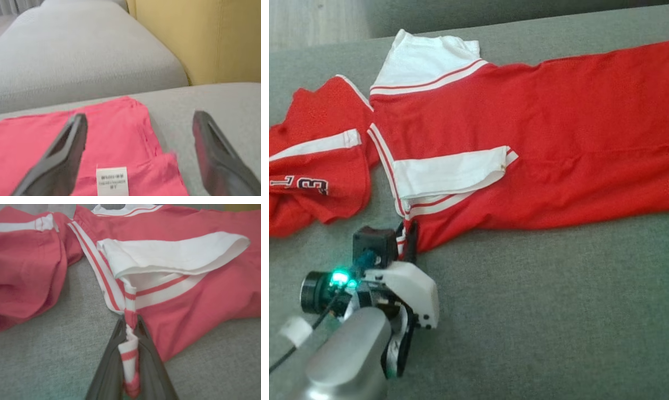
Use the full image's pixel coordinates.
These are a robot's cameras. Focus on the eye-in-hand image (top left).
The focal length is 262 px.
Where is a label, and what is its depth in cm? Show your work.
Location: (113, 187)
Edges: (96, 188), (128, 186)
Apparent span = sqrt((128 - 96)^2 + (188 - 186)^2) = 32 px
Actual span: about 2.6 cm
Distance from the camera = focal length * actual span / apparent span = 262 * 2.6 / 32 = 21.3 cm
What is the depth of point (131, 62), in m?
0.632
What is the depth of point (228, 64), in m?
0.566
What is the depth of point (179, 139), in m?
0.305
